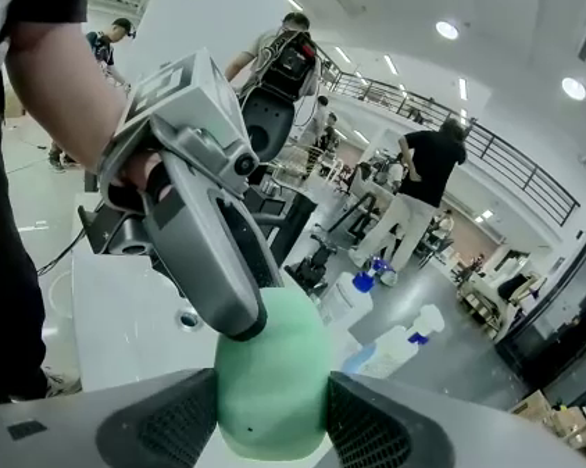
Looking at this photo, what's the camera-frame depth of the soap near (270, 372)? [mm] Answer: 76
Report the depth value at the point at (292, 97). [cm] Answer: 114.8
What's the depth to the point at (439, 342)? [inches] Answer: 64.5
